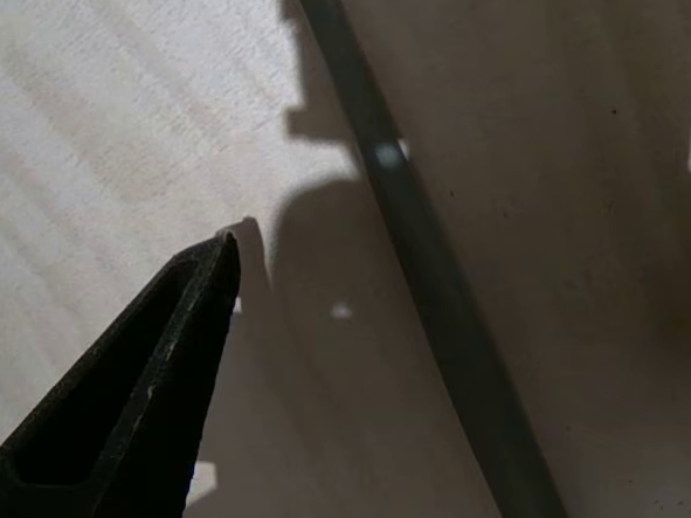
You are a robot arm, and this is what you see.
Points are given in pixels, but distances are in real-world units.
Measure point (669, 108) to point (415, 488), straight line.
=> approximately 2.8 in
How far does point (669, 108) lie from the point of view of this shot?
=> approximately 4.6 in
how far away is point (415, 488) from the camera in this shot
=> approximately 4.4 in
i need the depth for point (573, 149)
=> approximately 4.8 in
